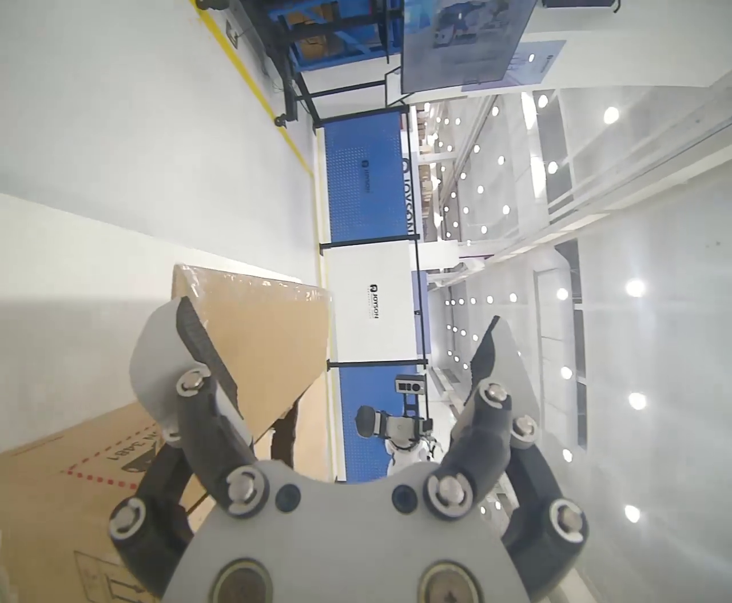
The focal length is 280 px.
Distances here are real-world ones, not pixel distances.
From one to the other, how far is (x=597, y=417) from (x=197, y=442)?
5.975 metres

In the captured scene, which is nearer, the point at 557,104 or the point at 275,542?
the point at 275,542

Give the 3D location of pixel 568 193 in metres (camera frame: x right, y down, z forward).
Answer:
(3.463, -1.792, 4.156)

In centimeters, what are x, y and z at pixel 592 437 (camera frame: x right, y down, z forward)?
(394.9, 213.0, 419.5)

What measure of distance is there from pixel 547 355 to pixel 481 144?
465.5cm

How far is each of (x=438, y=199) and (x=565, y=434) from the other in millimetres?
5507

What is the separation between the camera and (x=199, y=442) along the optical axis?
0.220ft

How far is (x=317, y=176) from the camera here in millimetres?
3197

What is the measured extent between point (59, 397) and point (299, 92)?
336.1 cm

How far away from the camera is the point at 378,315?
3.063 meters

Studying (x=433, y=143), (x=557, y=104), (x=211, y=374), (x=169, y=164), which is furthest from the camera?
(x=433, y=143)

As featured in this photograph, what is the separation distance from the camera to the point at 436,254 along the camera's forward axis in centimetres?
528.2

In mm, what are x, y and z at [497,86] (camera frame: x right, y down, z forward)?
(1461, -2183, 2577)

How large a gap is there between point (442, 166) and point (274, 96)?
17.718ft

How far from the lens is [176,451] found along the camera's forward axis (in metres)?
0.080

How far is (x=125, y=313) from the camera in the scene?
0.865ft

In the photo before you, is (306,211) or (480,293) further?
(480,293)

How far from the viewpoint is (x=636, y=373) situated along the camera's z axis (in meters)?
3.569

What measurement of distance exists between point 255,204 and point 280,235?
404mm

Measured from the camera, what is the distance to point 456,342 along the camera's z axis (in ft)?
22.625

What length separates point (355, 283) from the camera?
3.126 metres

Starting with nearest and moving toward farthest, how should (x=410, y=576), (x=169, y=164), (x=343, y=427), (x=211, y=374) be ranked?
(x=410, y=576)
(x=211, y=374)
(x=169, y=164)
(x=343, y=427)
